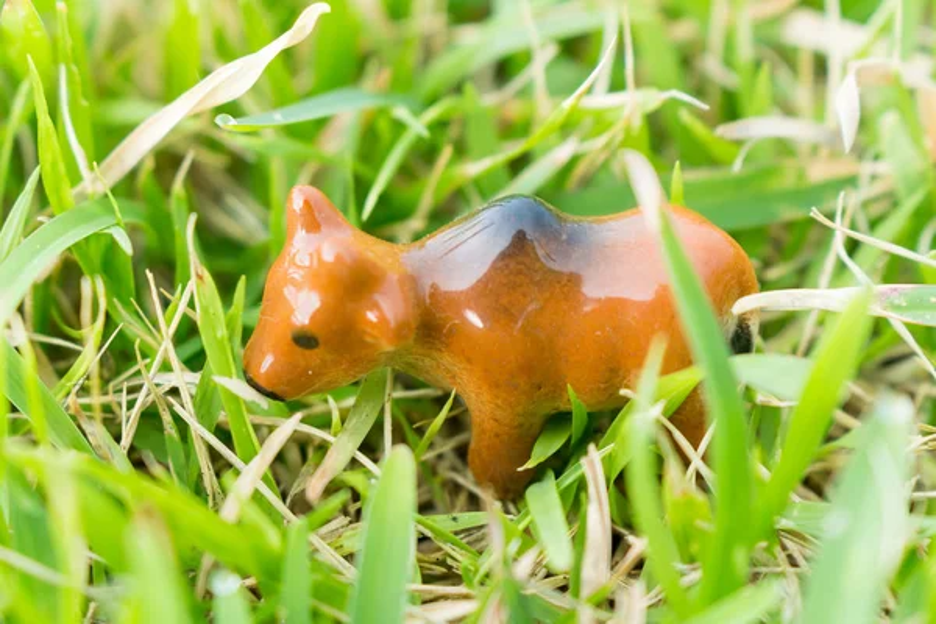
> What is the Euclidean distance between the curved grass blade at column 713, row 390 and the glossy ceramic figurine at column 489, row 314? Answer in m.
Around 0.023 m.
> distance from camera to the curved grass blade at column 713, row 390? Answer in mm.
Somewhere near 121 mm.
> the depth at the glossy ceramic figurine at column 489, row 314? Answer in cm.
The glossy ceramic figurine at column 489, row 314 sits about 13.6 cm away.
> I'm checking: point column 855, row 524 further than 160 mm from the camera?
nope
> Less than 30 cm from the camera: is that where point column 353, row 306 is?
yep
